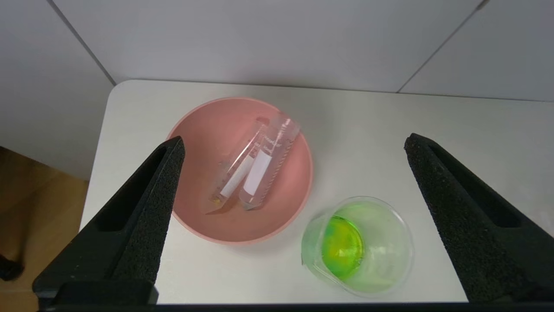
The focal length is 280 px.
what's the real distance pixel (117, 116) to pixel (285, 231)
25.8 cm
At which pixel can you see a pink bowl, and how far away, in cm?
(195, 129), 30.2 cm
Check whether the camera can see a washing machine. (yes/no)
No
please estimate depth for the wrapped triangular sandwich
I can't answer that: there isn't a wrapped triangular sandwich in the photo.
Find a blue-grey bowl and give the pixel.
No blue-grey bowl in view, so I can't say.
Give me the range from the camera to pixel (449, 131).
40.0 cm
